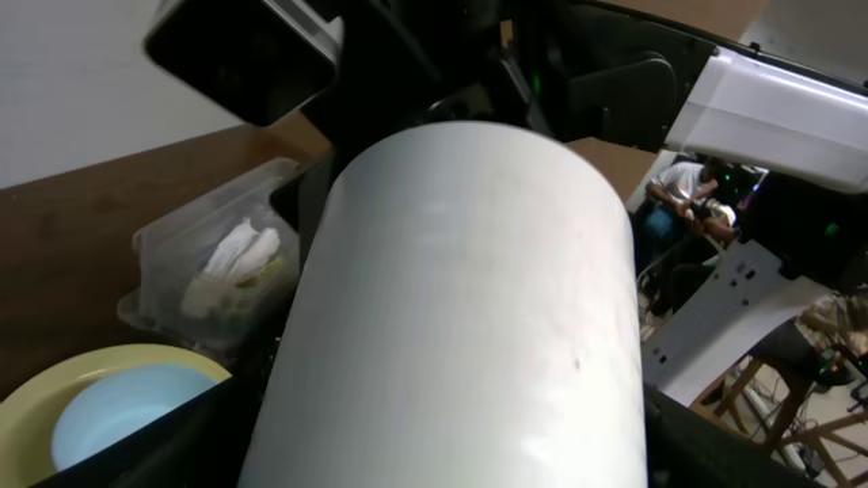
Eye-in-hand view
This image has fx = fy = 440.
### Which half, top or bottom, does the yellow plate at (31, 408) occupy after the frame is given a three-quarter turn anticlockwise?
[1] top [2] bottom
1

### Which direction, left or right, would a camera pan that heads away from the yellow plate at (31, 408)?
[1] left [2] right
2

